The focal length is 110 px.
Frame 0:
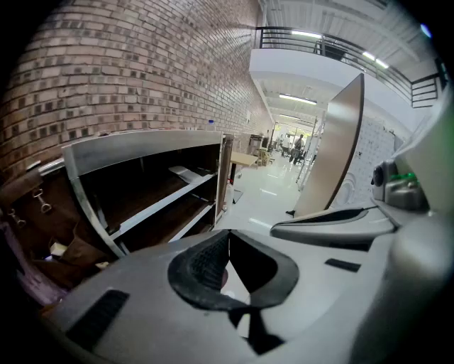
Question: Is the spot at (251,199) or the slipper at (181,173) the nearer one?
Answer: Should be the slipper at (181,173).

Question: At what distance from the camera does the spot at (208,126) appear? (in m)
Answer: Around 0.65 meters.

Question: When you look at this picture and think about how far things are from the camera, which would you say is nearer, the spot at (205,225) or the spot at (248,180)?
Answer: Should be the spot at (205,225).

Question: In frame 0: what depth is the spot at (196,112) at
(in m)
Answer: The depth is 1.04 meters.

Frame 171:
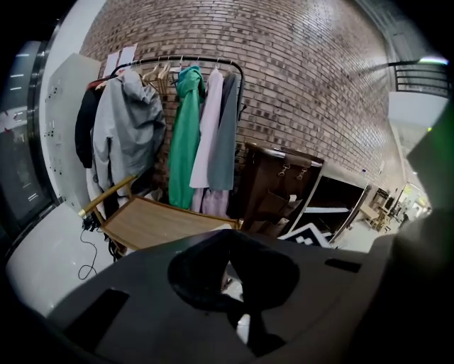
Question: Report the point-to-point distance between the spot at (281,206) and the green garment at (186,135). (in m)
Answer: Around 0.54 meters, point to point.

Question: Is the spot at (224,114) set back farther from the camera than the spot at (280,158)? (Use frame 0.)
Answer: no

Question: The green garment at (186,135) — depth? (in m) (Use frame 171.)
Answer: The green garment at (186,135) sits about 0.42 meters away.

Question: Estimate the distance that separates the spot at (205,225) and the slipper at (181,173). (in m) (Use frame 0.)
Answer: ~0.65 meters

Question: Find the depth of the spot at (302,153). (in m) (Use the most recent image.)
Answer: Estimated at 0.57 meters.

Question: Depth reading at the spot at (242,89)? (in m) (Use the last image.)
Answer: It's about 0.51 meters away.

